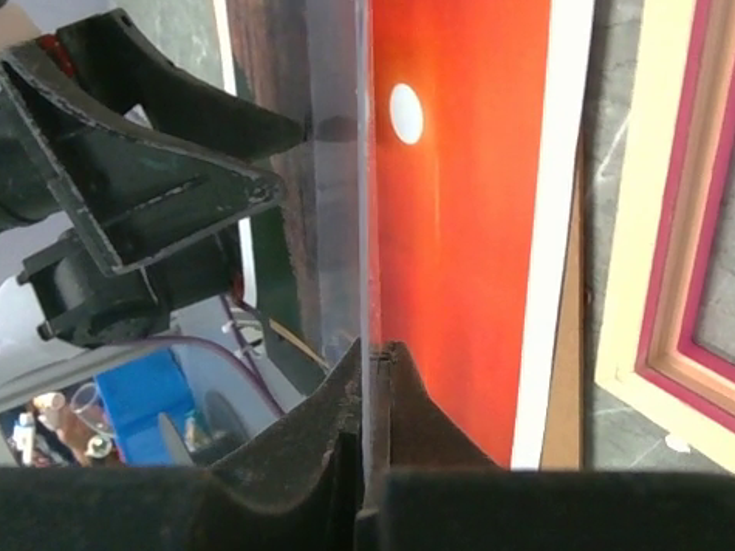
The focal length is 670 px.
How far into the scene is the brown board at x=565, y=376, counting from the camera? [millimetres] 261 mm
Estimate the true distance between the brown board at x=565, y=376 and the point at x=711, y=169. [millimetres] 109 mm
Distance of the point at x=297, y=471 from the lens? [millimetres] 75 mm
